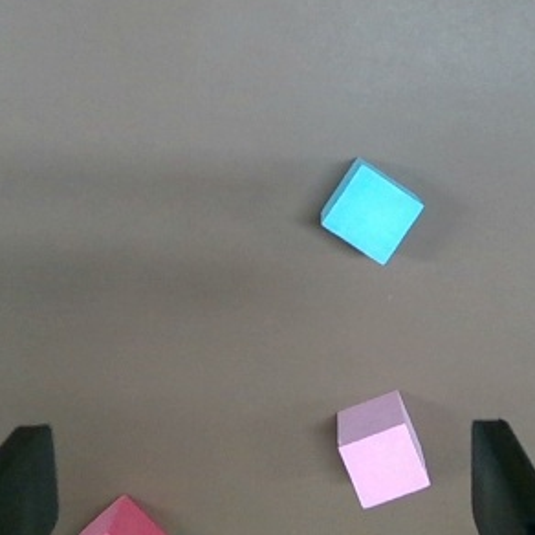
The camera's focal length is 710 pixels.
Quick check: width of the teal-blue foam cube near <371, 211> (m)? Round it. 0.06 m
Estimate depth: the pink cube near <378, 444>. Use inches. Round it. 23 in
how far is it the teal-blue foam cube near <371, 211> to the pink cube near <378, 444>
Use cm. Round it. 19 cm
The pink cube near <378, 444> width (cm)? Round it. 6 cm
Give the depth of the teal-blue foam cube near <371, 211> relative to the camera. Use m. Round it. 0.56 m
